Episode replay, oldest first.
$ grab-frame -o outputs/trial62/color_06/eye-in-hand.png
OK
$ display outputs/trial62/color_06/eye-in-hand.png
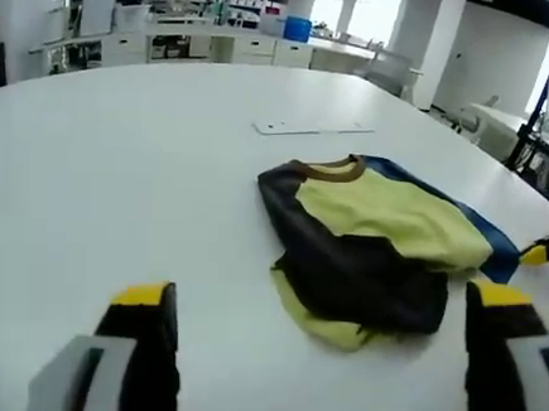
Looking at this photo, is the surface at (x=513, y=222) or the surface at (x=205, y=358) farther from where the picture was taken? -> the surface at (x=513, y=222)
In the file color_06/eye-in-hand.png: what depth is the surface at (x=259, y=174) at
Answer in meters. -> roughly 0.374 m
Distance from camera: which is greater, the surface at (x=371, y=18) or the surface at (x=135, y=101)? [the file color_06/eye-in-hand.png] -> the surface at (x=371, y=18)
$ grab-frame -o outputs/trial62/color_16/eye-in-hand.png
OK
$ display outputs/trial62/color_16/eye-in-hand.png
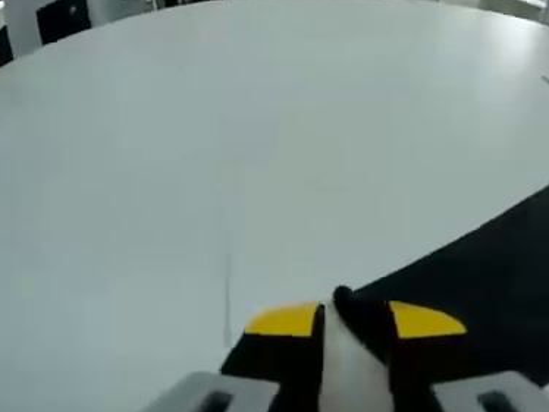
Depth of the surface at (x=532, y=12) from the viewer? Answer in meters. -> roughly 1.718 m
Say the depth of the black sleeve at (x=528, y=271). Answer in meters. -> roughly 0.126 m
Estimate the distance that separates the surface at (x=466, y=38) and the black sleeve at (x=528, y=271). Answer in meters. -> roughly 0.500 m
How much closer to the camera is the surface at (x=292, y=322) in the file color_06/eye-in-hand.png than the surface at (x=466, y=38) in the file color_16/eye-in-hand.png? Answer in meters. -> 0.206 m
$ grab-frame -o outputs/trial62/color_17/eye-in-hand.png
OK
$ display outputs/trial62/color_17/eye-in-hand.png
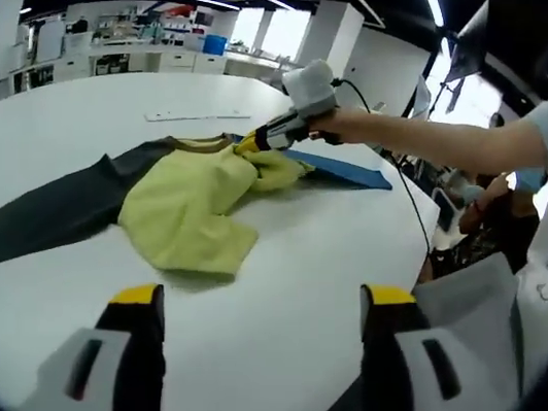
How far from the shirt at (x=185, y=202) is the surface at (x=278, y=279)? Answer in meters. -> roughly 0.139 m
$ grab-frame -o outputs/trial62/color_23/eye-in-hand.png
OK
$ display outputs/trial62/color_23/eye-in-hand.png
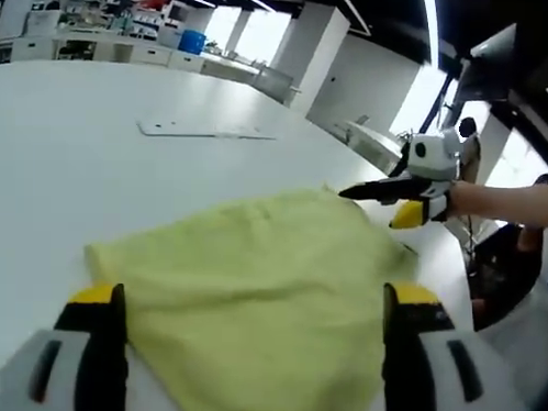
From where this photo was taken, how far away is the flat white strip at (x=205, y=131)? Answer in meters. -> roughly 0.366 m
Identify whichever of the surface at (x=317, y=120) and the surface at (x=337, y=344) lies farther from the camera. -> the surface at (x=317, y=120)
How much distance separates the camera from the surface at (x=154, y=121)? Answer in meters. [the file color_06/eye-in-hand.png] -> roughly 0.462 m
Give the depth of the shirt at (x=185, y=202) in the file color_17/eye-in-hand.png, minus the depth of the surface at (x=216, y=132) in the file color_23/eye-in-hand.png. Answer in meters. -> -0.143 m
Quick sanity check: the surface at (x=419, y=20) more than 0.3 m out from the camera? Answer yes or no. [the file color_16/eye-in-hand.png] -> yes
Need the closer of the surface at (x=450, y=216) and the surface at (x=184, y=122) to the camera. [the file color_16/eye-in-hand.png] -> the surface at (x=450, y=216)
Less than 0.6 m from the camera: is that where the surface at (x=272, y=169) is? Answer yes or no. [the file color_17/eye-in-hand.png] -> yes
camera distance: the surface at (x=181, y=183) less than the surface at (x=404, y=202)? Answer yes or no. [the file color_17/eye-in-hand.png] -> yes
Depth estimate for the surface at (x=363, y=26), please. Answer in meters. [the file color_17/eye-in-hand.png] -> roughly 3.460 m
